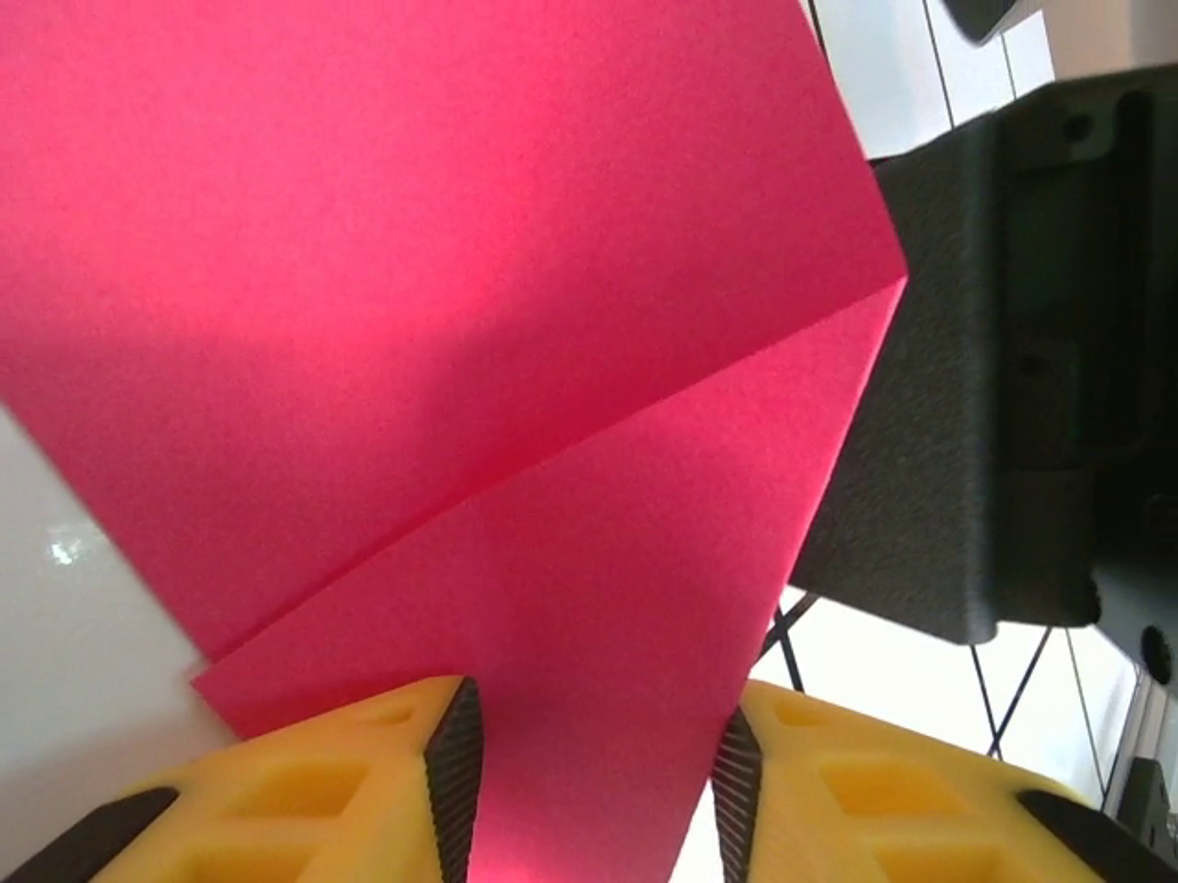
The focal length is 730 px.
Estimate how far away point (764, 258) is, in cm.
7.5
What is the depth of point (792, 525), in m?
0.077
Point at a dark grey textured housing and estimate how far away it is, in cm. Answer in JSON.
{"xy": [994, 368], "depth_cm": 8.3}
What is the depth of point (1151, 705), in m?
0.410
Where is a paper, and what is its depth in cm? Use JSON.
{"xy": [461, 276], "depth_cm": 7.8}
